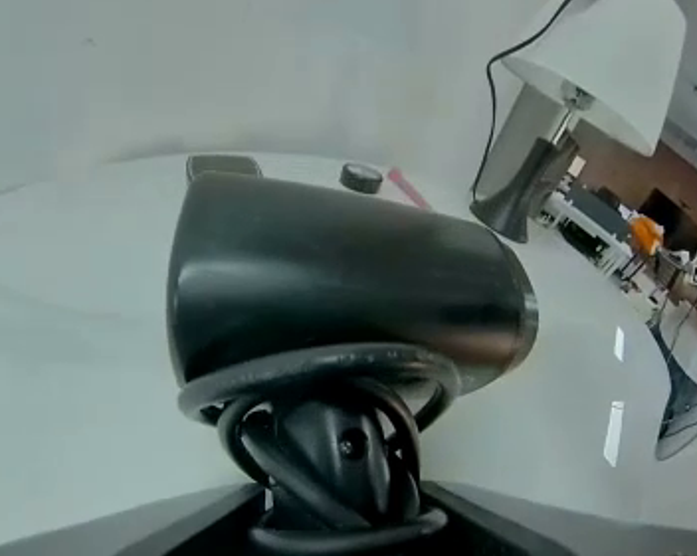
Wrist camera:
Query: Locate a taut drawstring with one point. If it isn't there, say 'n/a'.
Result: n/a
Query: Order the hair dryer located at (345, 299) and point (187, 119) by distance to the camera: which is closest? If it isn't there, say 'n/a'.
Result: hair dryer located at (345, 299)
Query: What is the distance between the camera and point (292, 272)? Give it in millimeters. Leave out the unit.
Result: 93
